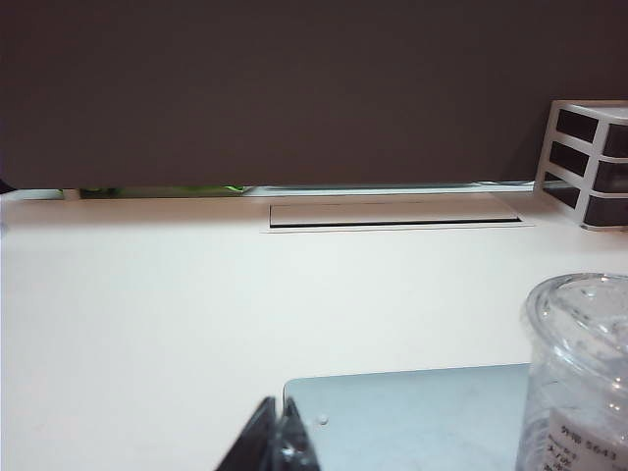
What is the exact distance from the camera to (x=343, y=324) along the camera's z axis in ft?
1.381

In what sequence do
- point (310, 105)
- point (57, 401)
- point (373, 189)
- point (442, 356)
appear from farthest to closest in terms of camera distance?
point (373, 189), point (310, 105), point (442, 356), point (57, 401)

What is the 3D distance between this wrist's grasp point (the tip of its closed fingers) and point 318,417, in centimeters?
21.2

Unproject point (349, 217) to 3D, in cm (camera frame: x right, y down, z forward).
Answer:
(4.1, -2.9, 66.6)

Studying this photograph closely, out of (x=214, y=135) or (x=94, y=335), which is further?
(x=214, y=135)

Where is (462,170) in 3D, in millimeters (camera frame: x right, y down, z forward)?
(237, -112, 753)

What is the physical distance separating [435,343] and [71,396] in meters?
0.295

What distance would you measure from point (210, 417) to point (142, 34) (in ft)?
1.769

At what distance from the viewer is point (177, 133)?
0.691 m

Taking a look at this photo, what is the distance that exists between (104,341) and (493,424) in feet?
1.044

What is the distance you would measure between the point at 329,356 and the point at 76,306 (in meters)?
0.258

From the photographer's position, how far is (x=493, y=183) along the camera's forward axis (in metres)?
0.793

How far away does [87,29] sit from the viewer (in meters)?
0.616

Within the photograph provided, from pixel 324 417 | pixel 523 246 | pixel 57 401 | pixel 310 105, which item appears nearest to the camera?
pixel 324 417

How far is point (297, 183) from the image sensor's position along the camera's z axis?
2.439 feet

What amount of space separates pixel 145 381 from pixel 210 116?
1.469 ft

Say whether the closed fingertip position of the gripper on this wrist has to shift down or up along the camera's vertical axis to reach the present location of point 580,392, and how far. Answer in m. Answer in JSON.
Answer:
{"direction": "down", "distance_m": 0.020}

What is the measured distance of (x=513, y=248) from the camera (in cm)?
57.9

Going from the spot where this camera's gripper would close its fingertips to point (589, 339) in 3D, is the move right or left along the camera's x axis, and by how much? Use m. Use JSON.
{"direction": "right", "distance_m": 0.112}

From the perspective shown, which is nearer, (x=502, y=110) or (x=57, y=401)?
(x=57, y=401)

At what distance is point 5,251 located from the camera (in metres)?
0.543

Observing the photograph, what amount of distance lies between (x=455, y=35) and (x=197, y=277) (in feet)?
1.645

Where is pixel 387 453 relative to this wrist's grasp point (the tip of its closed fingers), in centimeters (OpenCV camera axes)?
(4.8, 9.2, 17.3)

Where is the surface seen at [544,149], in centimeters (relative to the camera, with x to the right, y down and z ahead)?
(36.3, -14.3, 73.3)

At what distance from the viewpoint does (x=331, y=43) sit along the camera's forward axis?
647mm

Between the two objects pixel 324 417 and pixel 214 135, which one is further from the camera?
pixel 214 135

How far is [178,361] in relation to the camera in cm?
37.0
